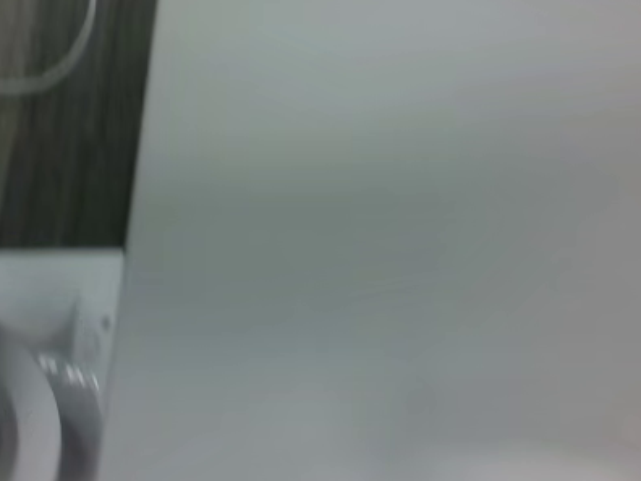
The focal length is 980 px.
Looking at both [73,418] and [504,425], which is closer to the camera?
[504,425]

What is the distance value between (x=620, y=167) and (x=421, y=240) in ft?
0.200

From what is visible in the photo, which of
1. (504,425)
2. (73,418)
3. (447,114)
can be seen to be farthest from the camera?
(73,418)

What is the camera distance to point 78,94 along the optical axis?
1.260 meters

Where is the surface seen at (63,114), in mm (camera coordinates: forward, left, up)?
(1252, 333, 164)

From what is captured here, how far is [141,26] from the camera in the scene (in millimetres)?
1292

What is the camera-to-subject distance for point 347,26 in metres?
0.328

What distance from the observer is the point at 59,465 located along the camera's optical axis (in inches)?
28.27

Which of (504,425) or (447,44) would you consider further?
(447,44)

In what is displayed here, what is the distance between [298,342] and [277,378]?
0.040 ft

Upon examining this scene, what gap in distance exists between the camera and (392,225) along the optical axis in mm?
299

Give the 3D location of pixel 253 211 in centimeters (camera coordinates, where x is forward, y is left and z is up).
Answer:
(31.0, 2.1, 0.9)

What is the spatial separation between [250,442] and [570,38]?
158 mm

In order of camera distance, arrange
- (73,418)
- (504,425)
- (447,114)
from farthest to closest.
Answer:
(73,418) > (447,114) > (504,425)

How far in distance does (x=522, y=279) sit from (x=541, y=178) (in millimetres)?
32

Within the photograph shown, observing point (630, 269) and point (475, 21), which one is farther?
point (475, 21)

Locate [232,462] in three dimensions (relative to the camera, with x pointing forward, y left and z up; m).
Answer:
(0.283, 0.025, -0.064)

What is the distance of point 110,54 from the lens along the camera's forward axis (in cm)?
128.0

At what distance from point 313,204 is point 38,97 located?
104.4 cm

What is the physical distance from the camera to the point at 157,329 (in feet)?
0.989

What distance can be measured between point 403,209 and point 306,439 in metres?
0.075

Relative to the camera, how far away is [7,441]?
72.5 cm

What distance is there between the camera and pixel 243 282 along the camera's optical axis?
0.302m
